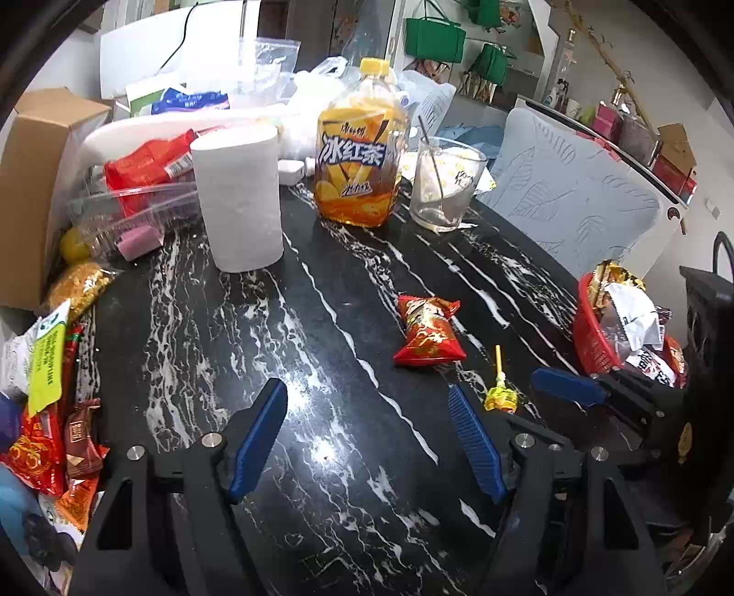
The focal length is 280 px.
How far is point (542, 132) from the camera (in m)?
0.484
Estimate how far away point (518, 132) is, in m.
0.514
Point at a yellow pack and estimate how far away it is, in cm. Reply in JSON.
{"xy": [360, 137], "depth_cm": 24.3}
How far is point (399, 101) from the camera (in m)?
0.241
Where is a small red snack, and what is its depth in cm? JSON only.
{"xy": [431, 342], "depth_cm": 19.7}
